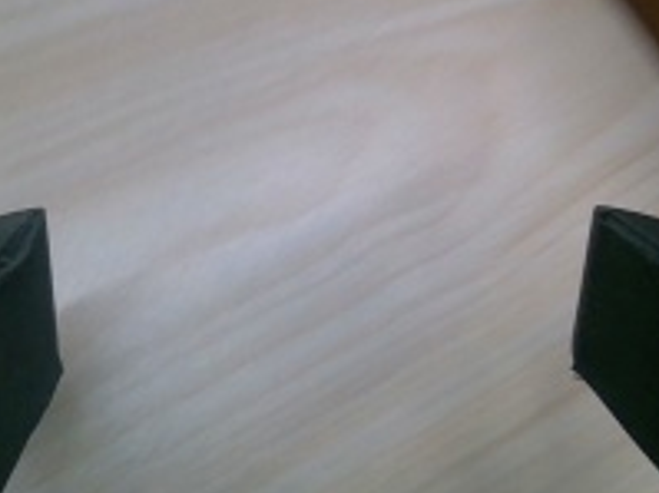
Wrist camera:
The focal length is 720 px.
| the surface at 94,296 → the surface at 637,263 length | 81 millimeters |
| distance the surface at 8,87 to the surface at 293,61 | 55 millimeters |
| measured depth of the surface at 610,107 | 154 millimeters |
